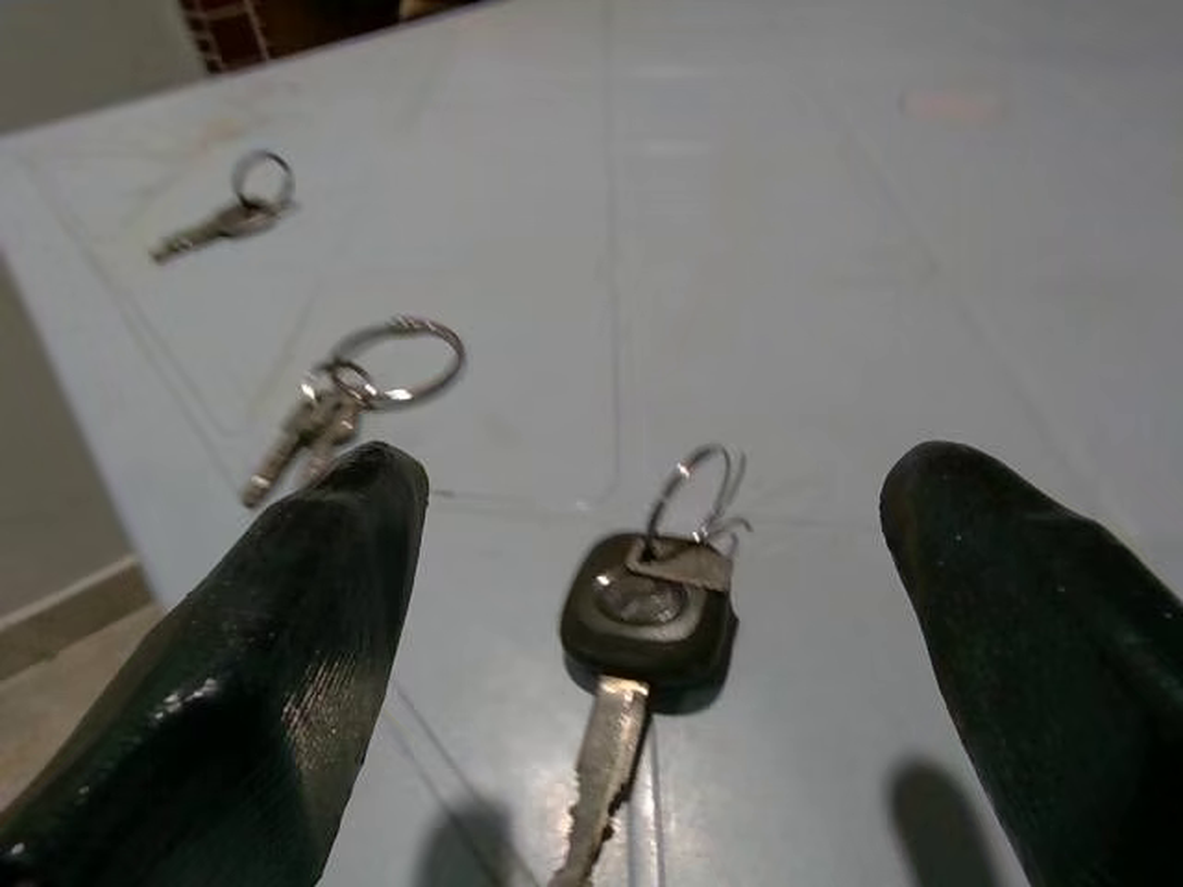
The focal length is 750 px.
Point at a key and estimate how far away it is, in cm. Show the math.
Position in the image: (248, 217)
Endpoints: (160, 244), (278, 207)
Size in pixels = sqrt((278 - 160)^2 + (244 - 207)^2) = 124 px
Actual size: about 4.8 cm
Depth = focal length * actual size / size in pixels = 750 * 4.8 / 124 = 29.0 cm
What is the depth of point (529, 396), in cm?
21.3
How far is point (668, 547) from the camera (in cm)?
16.5
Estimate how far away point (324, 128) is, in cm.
38.6
